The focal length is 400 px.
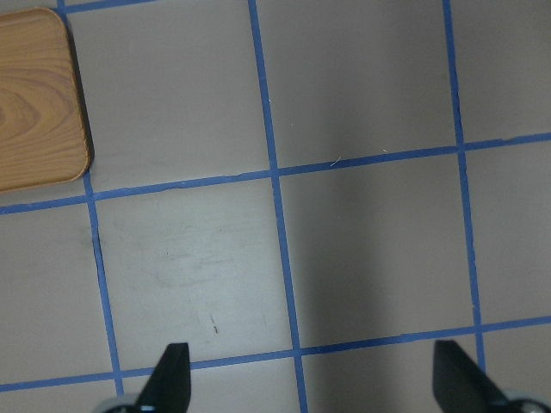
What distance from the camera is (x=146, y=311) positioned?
0.53m

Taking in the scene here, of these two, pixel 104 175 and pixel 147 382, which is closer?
pixel 147 382

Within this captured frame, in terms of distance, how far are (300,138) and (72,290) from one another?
0.36m

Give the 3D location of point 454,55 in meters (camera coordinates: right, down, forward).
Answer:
(0.222, -0.191, 0.505)

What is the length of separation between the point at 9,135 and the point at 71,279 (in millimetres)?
203

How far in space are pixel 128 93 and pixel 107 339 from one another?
32.6 cm

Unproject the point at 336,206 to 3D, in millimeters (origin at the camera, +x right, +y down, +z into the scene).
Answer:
(74, 2, 518)

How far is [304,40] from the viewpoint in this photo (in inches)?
19.90

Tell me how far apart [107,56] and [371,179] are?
374 mm

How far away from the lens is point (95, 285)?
52.6 cm

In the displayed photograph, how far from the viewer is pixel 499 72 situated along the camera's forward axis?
506mm

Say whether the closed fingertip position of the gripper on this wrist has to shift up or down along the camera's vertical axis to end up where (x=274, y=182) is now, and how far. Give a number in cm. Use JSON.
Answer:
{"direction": "up", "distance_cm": 8.8}

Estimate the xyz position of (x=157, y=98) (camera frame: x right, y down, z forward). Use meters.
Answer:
(-0.156, -0.138, 0.511)

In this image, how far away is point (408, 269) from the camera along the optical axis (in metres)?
0.52

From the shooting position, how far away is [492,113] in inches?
20.05

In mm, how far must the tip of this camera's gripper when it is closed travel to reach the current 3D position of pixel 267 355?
397

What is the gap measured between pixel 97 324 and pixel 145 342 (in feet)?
0.22

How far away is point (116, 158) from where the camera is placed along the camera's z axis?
1.692 feet

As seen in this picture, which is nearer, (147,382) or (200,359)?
(147,382)

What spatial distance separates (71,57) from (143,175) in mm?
174

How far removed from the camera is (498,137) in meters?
0.51

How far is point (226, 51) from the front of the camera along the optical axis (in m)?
0.51

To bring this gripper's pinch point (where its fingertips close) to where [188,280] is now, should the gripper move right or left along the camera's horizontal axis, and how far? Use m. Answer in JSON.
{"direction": "left", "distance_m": 0.132}

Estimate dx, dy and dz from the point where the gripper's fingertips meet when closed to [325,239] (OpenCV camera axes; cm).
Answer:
(4.9, -1.4, 36.0)
